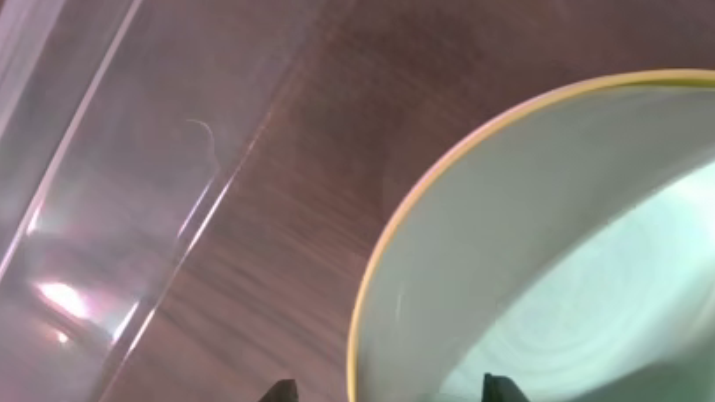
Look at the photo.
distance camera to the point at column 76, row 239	185 millimeters.
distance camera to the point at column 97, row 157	179 millimeters.
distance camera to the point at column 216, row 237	179 millimeters.
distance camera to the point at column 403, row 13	158 millimeters.
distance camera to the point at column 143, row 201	180 millimeters.
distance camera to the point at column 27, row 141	180 millimeters.
